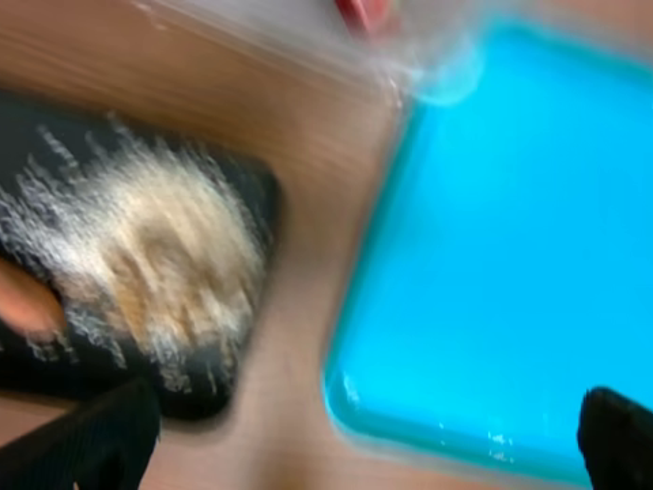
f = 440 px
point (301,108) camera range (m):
0.28
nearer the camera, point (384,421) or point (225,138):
point (225,138)
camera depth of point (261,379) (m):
0.33
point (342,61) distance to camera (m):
0.27
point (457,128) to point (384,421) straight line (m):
0.22
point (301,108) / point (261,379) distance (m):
0.19
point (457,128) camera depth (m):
0.28
